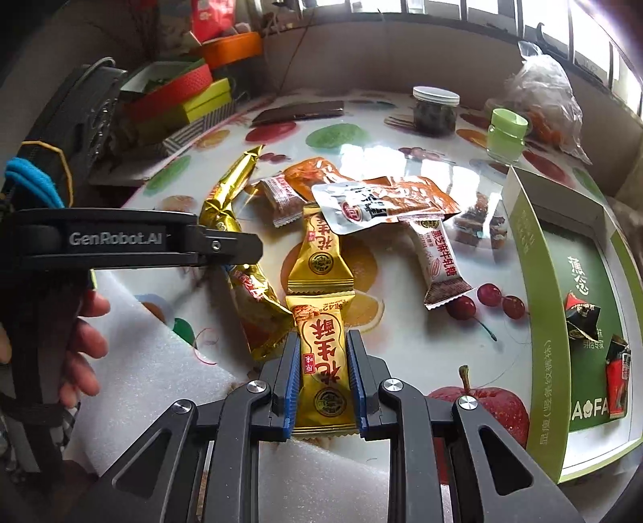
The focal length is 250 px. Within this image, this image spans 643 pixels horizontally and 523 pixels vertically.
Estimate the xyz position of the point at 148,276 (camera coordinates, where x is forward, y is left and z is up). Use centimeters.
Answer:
(19.3, 16.2, -0.2)

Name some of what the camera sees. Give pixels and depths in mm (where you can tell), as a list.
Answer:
- yellow snack (324, 362): 109 mm
- green box (543, 306)

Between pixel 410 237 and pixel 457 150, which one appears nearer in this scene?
pixel 410 237

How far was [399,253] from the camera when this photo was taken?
6.59 inches

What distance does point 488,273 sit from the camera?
0.480ft

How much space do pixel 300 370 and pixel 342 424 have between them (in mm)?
31

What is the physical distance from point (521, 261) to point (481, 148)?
210mm

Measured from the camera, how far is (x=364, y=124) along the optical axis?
31.5 centimetres

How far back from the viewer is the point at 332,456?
0.094 metres

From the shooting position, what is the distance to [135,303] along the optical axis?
0.558 feet

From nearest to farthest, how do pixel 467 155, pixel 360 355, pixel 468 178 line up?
1. pixel 360 355
2. pixel 468 178
3. pixel 467 155

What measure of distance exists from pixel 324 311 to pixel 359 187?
4.26 inches

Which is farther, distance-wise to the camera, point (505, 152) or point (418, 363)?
point (505, 152)

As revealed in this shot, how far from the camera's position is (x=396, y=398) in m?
0.071

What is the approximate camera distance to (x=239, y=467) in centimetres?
4.4

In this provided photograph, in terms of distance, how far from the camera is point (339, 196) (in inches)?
7.07

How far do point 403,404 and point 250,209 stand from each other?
0.205 m

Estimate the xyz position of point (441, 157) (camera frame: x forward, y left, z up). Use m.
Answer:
(0.241, -0.140, 0.135)
